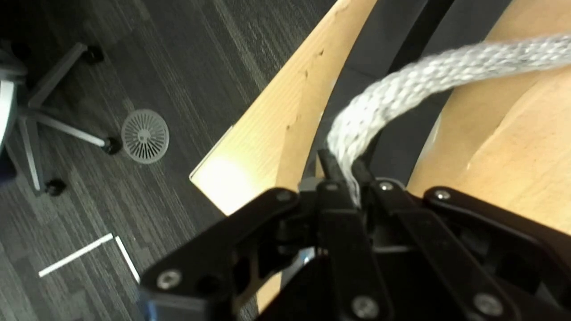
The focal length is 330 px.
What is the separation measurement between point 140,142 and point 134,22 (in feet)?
1.767

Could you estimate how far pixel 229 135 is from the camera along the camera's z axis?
31.6 centimetres

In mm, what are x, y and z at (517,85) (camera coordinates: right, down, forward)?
(179, -59, 255)

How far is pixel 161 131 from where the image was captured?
1.477 metres

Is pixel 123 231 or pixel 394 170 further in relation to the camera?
pixel 123 231

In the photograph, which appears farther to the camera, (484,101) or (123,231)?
(123,231)

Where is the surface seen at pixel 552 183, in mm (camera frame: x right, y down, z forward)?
(206, 17, 254)

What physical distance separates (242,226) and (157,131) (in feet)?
4.933

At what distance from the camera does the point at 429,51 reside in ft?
0.662

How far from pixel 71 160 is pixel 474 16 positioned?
1857 millimetres

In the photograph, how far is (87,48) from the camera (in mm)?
1484

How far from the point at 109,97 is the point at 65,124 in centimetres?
21.8

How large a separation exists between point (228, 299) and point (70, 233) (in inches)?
76.25

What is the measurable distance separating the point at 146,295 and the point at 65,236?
196.5 centimetres

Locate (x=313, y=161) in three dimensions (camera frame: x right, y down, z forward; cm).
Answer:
(1.8, 0.0, 21.4)

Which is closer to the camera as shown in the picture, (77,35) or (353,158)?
(353,158)

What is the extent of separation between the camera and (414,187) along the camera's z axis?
11.01 inches

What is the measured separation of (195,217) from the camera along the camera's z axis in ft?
4.843

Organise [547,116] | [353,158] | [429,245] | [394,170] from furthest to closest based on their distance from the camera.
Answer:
[547,116] > [394,170] > [353,158] > [429,245]

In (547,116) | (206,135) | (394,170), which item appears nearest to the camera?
(394,170)

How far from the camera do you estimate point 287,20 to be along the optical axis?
1.287 m

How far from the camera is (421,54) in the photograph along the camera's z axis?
0.670 feet

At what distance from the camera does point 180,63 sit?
142.5 centimetres
